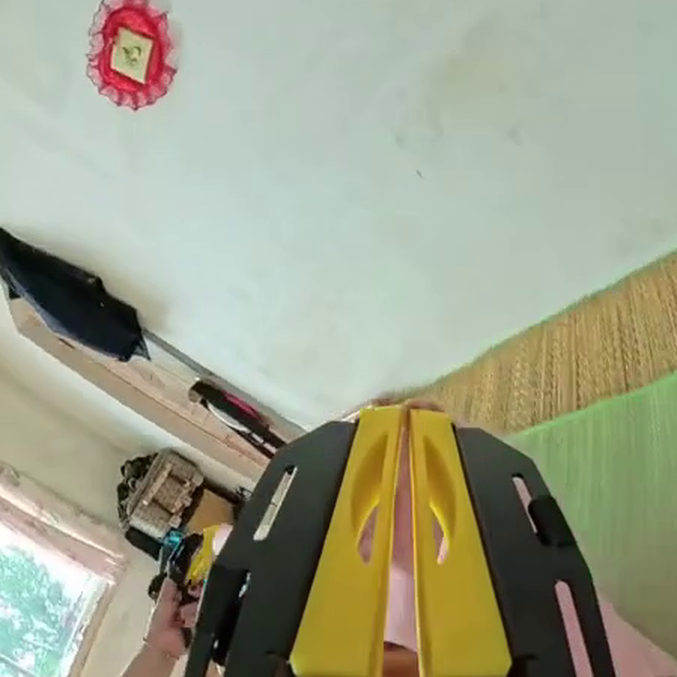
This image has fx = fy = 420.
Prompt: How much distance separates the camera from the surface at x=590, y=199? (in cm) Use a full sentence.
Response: The camera is separated from the surface at x=590, y=199 by 57.7 cm.

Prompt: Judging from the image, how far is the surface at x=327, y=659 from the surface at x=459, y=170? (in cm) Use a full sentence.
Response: The real-world distance between the surface at x=327, y=659 and the surface at x=459, y=170 is approximately 70.6 cm.

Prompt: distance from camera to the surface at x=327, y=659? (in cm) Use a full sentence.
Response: From the viewpoint of this photo, the surface at x=327, y=659 is 5.3 cm away.

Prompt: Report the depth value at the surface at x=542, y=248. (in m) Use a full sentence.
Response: Measured from the camera, the surface at x=542, y=248 is 0.677 m away.

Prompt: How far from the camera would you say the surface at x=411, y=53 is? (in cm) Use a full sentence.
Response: Looking through the camera, the surface at x=411, y=53 is about 54.5 cm away.

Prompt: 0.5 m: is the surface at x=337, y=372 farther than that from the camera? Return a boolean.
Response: True

